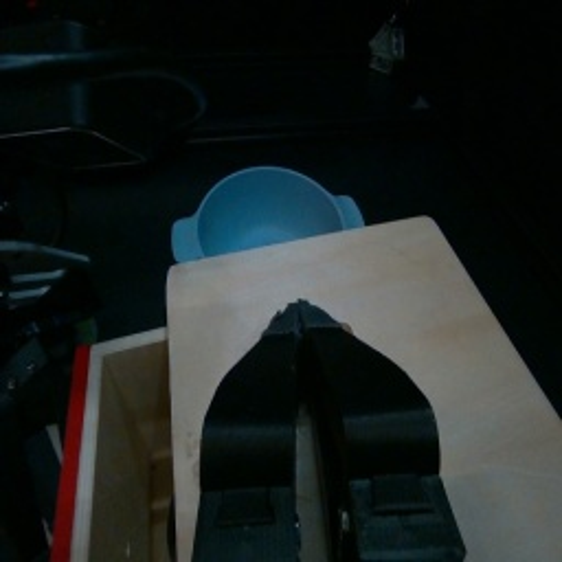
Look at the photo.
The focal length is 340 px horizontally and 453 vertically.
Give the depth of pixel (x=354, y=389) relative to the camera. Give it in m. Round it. approximately 0.08 metres
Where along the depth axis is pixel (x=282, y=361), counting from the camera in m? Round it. approximately 0.10 metres
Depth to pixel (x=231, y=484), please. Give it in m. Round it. approximately 0.07 metres
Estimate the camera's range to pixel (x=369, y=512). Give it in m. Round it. approximately 0.07 metres
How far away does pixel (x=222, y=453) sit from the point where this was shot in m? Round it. approximately 0.07 metres
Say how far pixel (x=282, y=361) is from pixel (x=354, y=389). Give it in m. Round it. approximately 0.02 metres
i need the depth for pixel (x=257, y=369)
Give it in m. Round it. approximately 0.09 metres
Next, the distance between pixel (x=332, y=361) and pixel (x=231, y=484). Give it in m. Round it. approximately 0.04 metres
